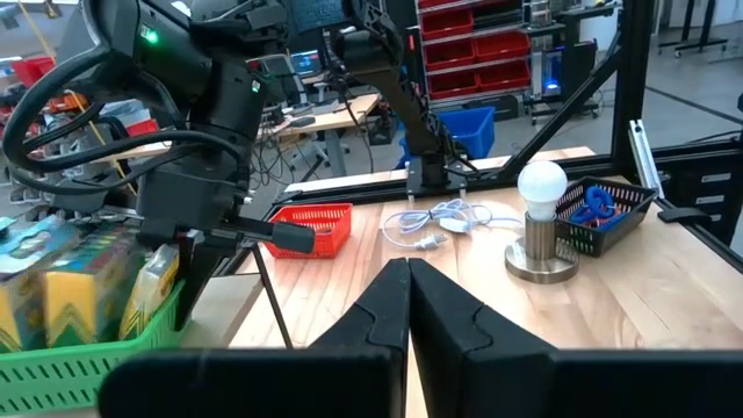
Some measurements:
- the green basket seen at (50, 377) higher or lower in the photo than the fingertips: Lower.
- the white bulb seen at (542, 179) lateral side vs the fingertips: Right.
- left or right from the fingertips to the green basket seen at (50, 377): Left.
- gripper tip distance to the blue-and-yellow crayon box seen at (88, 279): 22 cm.
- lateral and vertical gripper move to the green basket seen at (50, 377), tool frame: 22 cm left and 12 cm down.
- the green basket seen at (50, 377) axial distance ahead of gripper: 9 cm.
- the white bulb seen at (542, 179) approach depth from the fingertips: 36 cm.
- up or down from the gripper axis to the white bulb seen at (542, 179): Down.
